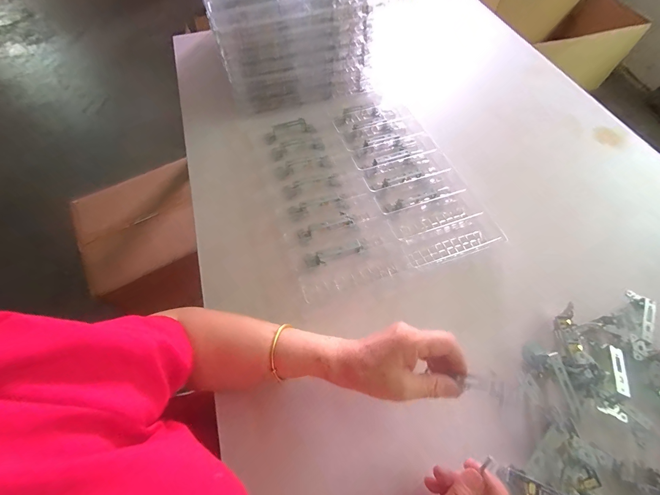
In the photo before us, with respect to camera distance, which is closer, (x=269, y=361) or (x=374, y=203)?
(x=269, y=361)

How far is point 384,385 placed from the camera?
30.5cm

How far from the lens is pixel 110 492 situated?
0.182 metres

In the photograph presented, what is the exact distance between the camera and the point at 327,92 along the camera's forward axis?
2.274 ft

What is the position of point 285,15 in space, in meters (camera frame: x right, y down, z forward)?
(-0.079, -0.410, 0.541)

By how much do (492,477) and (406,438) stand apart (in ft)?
0.341

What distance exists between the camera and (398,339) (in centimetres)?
31.4

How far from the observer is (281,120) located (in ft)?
2.116

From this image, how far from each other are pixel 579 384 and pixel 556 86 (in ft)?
2.204

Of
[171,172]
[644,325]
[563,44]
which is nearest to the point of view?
[644,325]

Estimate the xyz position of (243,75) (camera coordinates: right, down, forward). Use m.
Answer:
(-0.171, -0.338, 0.602)

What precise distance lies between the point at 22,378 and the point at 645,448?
621 mm

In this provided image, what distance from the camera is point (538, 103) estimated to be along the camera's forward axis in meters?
0.726

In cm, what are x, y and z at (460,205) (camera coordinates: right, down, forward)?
(23.3, -7.4, 54.8)

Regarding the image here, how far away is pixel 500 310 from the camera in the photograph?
0.451m

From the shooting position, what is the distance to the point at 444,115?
795 millimetres

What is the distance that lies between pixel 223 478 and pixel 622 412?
0.450 m

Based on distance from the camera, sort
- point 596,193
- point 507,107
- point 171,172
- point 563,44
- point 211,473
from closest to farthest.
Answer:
point 211,473, point 596,193, point 507,107, point 171,172, point 563,44

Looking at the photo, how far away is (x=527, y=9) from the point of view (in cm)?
183.8

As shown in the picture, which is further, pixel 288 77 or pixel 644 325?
pixel 288 77

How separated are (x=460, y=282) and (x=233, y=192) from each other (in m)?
0.432

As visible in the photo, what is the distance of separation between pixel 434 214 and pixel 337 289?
22.4 cm

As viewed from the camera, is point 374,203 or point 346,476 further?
point 374,203
